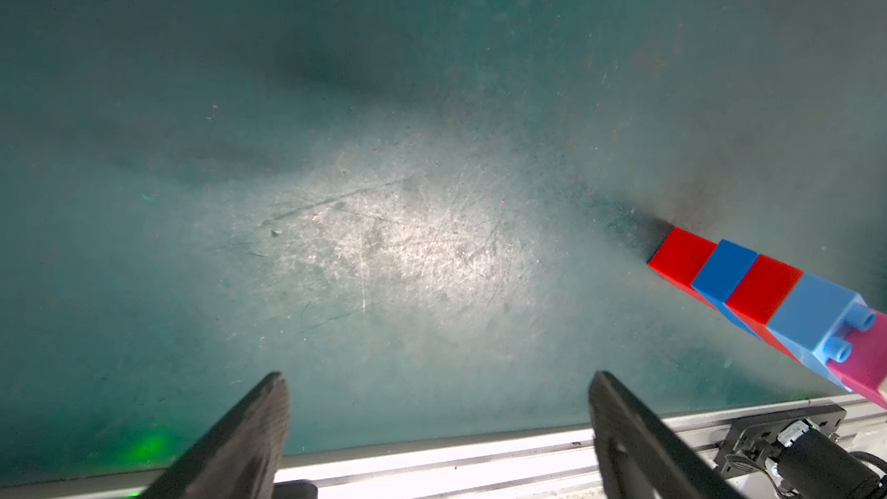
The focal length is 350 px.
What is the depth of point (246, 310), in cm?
16.7
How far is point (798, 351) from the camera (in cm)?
16.3
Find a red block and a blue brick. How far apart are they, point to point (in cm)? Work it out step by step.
Red block: at (684, 252), depth: about 22.5 cm
Blue brick: at (725, 267), depth: about 19.2 cm
Offset across the image: about 0.3 cm
Depth offset = 22.5 - 19.2 = 3.3 cm
Total distance = sqrt(offset across the image^2 + depth offset^2) = sqrt(0.3^2 + 3.3^2) = 3.3 cm
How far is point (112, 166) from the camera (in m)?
0.13
